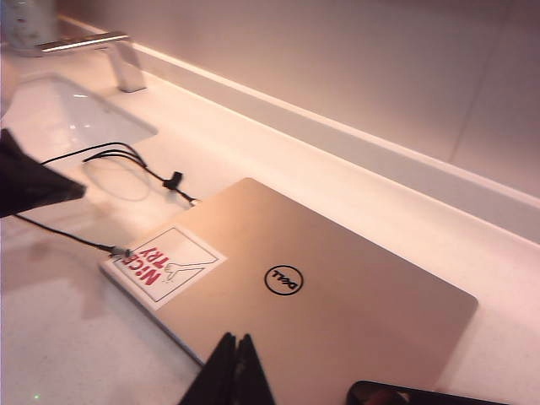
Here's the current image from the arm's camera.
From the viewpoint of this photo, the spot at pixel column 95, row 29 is 985 mm away.
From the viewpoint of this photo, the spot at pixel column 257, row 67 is 682 mm away.
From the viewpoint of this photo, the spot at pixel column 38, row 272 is 413 mm away.
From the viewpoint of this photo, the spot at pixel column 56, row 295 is 390 mm away.
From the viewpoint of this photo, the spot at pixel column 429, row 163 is 533 mm away.
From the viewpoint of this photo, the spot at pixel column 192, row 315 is 354 mm away.
